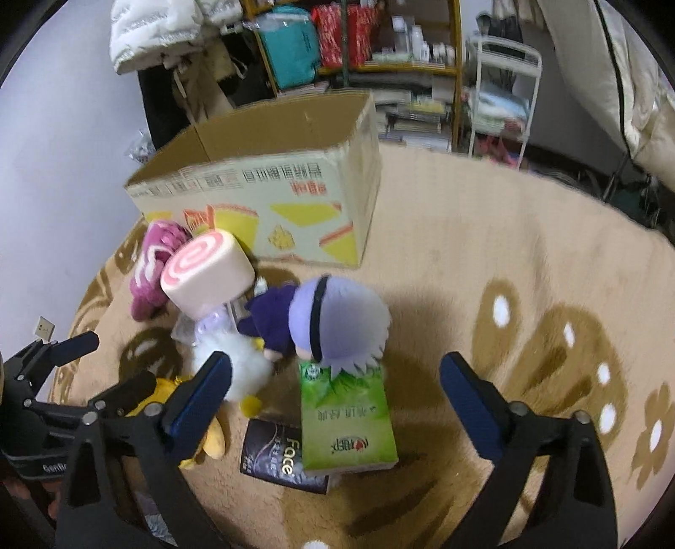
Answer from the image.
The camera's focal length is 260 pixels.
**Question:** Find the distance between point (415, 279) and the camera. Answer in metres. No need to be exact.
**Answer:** Around 0.22 m.

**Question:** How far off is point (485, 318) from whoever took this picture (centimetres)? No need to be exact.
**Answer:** I'd say 19 cm.

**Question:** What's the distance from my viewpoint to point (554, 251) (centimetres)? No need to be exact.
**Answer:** Depth: 20 cm.

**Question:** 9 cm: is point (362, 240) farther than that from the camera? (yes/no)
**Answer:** yes

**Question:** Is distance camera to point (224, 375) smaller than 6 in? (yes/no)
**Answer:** yes

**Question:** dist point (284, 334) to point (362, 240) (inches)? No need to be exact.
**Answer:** My estimate is 4 in.

